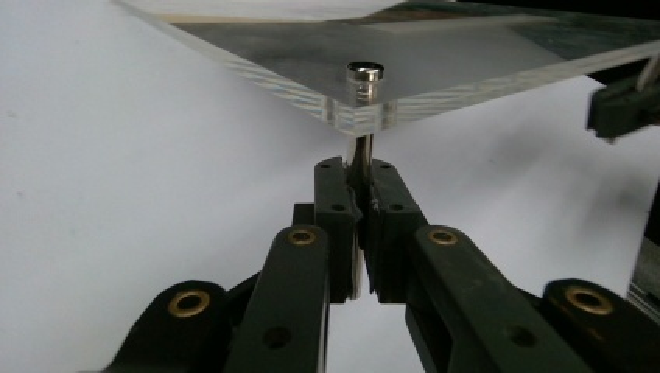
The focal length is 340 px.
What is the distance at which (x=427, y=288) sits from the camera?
67mm

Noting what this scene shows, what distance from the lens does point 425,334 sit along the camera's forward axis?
7.1 cm

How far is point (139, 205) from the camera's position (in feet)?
0.59

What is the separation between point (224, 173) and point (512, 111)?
0.963 feet

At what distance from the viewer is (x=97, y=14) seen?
272 mm

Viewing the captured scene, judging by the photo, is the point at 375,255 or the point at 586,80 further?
the point at 586,80

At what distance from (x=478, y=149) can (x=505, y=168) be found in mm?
26

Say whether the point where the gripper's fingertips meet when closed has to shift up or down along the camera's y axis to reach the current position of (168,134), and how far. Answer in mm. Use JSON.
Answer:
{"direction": "up", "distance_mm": 29}

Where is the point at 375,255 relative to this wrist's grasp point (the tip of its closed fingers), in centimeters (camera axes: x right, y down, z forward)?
(0.6, 2.2, -2.5)

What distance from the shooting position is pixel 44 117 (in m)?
0.20

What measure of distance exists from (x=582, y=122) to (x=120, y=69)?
447mm

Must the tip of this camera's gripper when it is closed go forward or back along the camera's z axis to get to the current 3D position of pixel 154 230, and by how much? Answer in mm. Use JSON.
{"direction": "forward", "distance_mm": 66}

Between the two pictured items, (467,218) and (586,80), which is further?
(586,80)

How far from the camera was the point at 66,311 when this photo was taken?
0.467ft

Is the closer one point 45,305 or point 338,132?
point 45,305

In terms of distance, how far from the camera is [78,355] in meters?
0.13

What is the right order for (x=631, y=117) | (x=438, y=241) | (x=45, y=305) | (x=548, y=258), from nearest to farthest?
(x=438, y=241)
(x=45, y=305)
(x=631, y=117)
(x=548, y=258)

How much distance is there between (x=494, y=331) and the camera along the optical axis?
0.05 meters

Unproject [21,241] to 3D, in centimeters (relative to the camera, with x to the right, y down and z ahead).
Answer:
(-14.3, 2.5, 15.5)

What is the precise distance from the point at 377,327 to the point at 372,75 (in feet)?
0.43

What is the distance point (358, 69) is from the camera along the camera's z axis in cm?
8.8

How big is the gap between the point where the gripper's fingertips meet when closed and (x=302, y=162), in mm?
123

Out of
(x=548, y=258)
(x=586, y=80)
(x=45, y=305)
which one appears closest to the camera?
(x=45, y=305)

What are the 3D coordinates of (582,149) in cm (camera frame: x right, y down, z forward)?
(24.9, -3.6, 33.0)

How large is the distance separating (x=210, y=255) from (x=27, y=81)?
0.565 feet

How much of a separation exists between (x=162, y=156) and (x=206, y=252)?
0.235 ft

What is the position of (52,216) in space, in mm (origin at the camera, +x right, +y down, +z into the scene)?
(-138, 15, 166)
